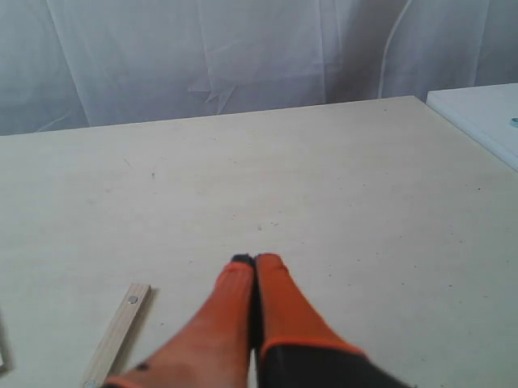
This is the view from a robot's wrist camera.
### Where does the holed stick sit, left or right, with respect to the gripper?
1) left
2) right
1)

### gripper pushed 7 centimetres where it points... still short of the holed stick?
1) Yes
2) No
1)

